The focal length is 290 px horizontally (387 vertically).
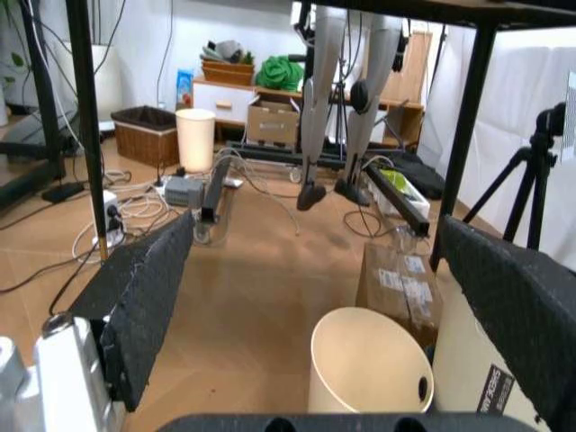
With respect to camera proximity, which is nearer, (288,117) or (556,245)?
(556,245)

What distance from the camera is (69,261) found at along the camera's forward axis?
109.3 centimetres

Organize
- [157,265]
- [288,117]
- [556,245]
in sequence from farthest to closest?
[288,117] > [556,245] > [157,265]

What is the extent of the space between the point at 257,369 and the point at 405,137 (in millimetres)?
2182

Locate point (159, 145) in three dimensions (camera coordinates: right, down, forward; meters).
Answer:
(-0.793, -0.328, 1.839)

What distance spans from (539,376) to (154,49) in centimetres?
281.2

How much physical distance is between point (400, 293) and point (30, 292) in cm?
116.5

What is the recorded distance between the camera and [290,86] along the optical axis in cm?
224.4

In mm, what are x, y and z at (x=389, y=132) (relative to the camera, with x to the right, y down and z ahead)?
(885, -525, 2488)

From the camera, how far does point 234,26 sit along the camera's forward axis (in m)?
2.38

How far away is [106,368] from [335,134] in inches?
94.05

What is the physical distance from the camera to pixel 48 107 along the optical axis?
4.897 ft

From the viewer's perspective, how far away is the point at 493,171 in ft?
5.26

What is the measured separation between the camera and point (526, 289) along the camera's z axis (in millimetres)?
77

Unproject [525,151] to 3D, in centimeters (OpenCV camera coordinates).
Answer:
(83.5, -16.4, 100.7)

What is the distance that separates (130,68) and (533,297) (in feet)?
9.48

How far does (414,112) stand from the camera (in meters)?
2.42

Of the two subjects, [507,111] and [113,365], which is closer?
[113,365]

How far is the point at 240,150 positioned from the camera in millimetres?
1866

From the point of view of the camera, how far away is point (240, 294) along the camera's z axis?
1.07 m

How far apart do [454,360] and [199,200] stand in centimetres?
130.3

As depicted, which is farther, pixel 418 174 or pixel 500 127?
pixel 418 174

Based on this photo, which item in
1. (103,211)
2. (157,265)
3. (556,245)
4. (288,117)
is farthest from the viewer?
(288,117)
